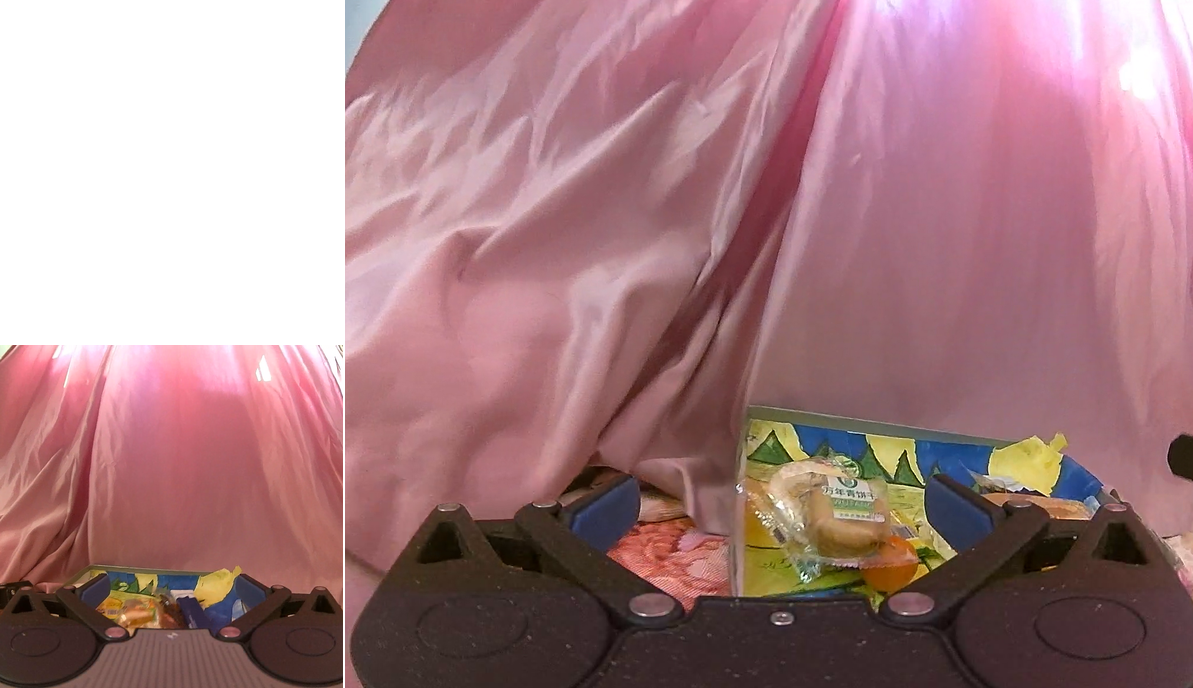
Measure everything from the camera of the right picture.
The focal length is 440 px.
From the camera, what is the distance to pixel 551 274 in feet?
0.991

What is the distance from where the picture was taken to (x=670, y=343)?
1.169 ft

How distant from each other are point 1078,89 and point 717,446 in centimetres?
70.1

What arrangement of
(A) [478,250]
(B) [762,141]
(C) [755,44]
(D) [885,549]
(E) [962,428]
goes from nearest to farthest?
(D) [885,549]
(A) [478,250]
(B) [762,141]
(C) [755,44]
(E) [962,428]

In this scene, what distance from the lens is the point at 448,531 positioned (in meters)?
0.070

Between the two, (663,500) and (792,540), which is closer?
(792,540)

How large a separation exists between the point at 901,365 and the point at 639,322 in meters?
0.272

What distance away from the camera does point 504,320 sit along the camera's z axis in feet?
0.758

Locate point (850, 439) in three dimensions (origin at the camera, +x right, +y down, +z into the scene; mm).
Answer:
(81, 94, 424)

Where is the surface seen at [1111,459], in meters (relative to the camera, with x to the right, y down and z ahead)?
(0.511, 0.164, 0.495)

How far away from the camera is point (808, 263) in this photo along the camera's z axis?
1.257 feet

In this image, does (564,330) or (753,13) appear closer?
(564,330)

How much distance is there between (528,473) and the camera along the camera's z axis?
0.612ft

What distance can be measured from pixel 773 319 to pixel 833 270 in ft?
0.229

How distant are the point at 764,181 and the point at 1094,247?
483 mm

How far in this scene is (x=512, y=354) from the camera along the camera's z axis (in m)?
0.211

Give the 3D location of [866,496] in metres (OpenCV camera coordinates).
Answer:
(0.055, 0.087, 0.238)

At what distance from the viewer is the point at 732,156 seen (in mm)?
394

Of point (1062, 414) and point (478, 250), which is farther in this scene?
point (1062, 414)

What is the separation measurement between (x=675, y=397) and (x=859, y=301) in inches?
7.55

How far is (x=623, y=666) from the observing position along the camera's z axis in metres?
0.041

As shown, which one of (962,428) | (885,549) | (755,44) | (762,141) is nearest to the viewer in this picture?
(885,549)

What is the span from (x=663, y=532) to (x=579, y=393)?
104 millimetres
